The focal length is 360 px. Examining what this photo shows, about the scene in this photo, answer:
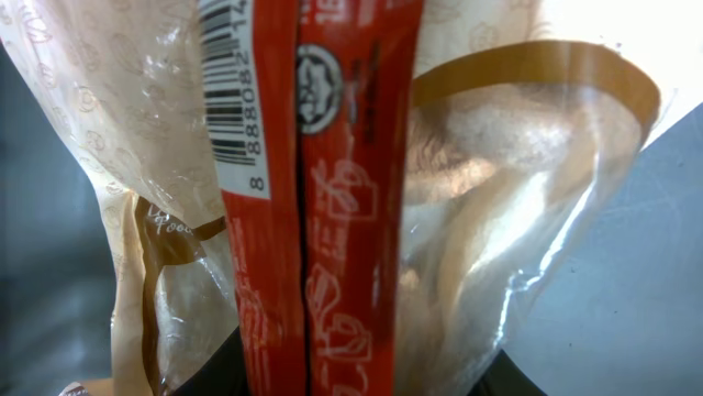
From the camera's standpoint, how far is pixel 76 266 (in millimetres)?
149

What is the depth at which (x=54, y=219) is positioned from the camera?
0.14 metres

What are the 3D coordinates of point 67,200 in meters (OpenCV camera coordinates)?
(-0.113, 0.001, 0.140)

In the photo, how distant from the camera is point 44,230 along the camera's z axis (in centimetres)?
14.5

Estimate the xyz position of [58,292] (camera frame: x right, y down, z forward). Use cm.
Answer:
(-12.8, 4.1, 15.4)

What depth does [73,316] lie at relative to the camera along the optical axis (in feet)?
0.52

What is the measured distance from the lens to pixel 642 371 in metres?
0.13

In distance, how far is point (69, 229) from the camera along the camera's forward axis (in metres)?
0.14

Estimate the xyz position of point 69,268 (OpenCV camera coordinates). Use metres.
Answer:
(-0.120, 0.030, 0.150)

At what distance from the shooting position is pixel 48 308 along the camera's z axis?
6.19 inches

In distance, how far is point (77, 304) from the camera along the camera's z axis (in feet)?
0.51

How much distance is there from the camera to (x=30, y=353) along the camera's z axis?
16.6cm

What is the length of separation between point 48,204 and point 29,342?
74 millimetres
